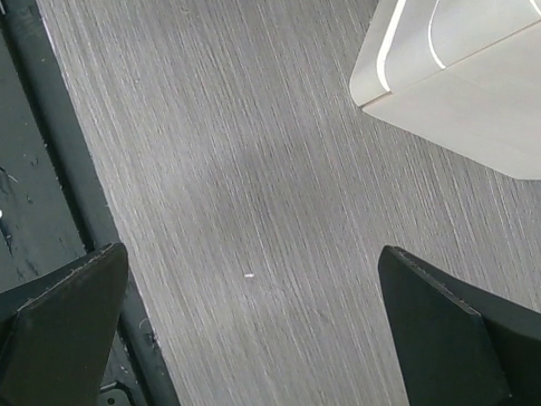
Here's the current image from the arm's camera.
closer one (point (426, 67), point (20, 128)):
point (426, 67)
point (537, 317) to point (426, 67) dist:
19.4 centimetres
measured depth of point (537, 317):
8.3 centimetres
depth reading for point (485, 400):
8.0 centimetres
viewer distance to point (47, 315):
9.1 centimetres
